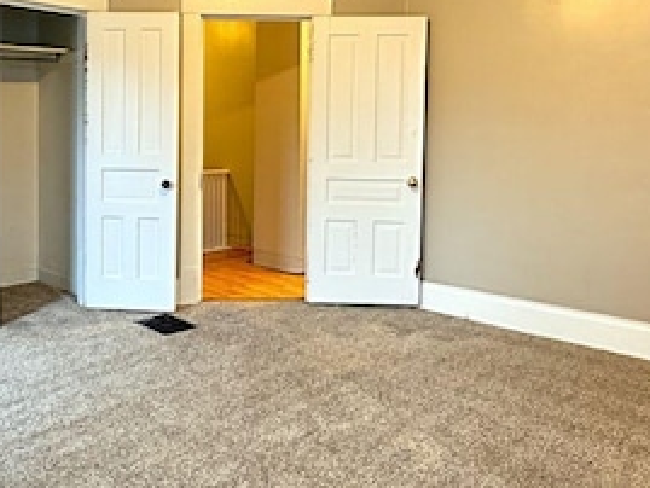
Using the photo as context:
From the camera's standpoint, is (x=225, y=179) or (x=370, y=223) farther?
(x=225, y=179)

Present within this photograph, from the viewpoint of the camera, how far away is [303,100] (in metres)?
5.78

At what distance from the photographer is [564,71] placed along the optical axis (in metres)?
4.15

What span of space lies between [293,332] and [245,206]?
310 cm

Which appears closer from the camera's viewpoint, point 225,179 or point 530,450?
point 530,450

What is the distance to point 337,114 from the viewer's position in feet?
15.3

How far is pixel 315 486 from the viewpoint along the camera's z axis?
245 cm

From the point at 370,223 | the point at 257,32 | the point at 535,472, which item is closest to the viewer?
the point at 535,472

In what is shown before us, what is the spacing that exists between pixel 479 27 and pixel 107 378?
10.9 ft

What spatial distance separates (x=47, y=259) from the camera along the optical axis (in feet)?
16.7

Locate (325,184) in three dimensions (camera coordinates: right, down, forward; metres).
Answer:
(-0.04, -0.48, 4.77)

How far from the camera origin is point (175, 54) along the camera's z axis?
4.27 metres

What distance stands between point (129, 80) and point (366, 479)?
305 cm

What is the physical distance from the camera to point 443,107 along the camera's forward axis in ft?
15.4

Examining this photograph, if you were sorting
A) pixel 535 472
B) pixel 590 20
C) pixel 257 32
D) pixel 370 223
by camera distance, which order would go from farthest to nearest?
pixel 257 32 > pixel 370 223 > pixel 590 20 > pixel 535 472

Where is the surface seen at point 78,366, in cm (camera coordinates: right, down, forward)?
(-136, 64, 342)

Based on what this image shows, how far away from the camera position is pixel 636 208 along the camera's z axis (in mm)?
4014

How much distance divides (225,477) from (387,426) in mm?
820

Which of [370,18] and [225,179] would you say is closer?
[370,18]

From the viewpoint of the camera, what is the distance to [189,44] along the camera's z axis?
4.40m

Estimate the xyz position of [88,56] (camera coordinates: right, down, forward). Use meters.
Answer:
(-1.69, -1.34, 4.17)

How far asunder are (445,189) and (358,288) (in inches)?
38.1

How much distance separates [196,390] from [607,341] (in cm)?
251
